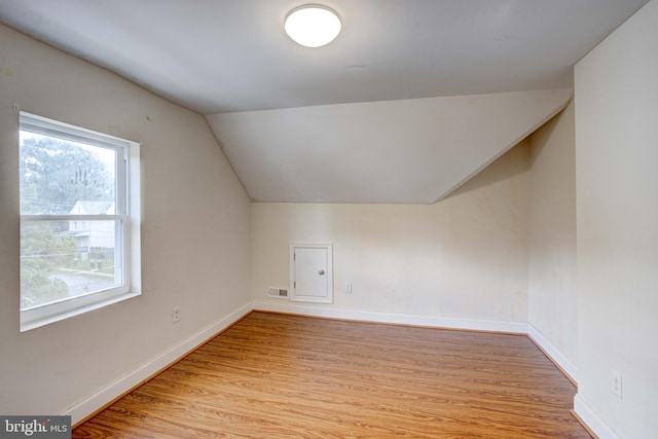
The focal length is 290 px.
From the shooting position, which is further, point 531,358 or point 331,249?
point 331,249

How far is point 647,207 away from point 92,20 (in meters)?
2.74

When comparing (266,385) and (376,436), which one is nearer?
(376,436)

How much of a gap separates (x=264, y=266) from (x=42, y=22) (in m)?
2.81

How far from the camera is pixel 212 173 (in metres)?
2.90

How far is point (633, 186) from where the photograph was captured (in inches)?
54.2

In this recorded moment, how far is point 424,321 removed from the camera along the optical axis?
315 cm

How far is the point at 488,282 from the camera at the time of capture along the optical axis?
9.85ft

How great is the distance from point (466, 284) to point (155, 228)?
3006 mm

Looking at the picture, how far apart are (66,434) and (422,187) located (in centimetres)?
317

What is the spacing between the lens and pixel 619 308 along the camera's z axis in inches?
58.1

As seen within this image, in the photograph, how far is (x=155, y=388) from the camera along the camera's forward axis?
6.77ft

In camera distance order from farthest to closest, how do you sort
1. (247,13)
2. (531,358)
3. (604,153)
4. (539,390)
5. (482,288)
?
1. (482,288)
2. (531,358)
3. (539,390)
4. (604,153)
5. (247,13)

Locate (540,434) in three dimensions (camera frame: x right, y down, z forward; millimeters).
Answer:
(1201, 1222, 1626)

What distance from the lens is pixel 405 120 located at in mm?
2428

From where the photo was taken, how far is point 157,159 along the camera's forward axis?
2250 millimetres

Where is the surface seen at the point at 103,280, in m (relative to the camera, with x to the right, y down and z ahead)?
(-1.55, 0.42, 1.96)

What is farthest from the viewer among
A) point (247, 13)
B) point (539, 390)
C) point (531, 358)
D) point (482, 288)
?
point (482, 288)

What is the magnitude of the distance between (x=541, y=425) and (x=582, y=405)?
29 centimetres

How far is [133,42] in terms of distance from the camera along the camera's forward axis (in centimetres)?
154

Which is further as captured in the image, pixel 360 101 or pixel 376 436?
pixel 360 101

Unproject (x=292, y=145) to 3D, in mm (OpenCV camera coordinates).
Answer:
(-357, -724, 2797)

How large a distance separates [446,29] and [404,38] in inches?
8.1
